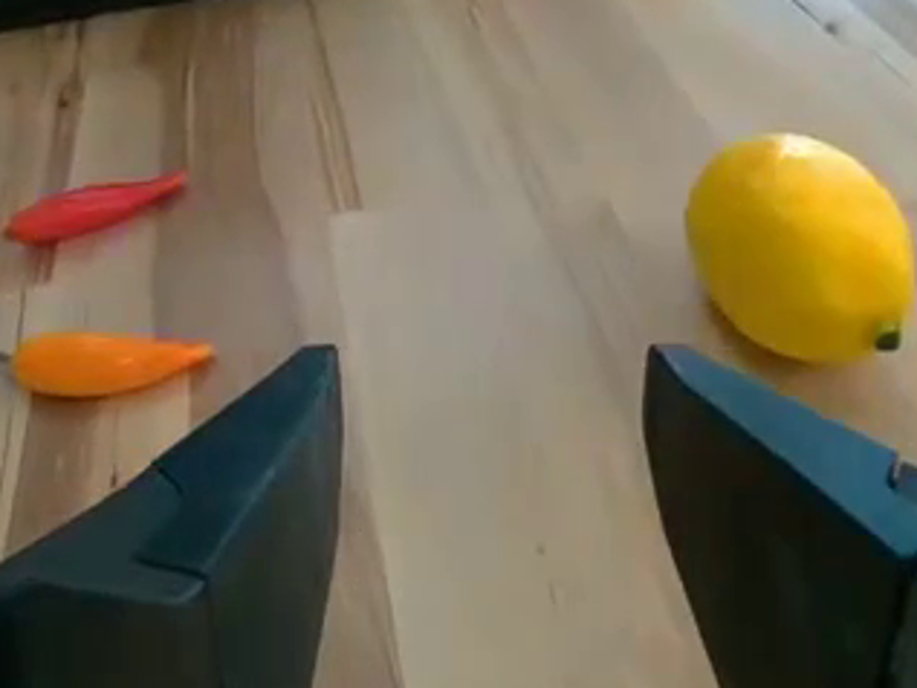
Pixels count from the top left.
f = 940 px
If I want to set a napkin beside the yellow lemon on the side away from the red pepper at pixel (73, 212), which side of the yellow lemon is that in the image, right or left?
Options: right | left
right
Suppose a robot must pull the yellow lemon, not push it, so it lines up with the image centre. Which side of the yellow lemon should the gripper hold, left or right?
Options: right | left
left
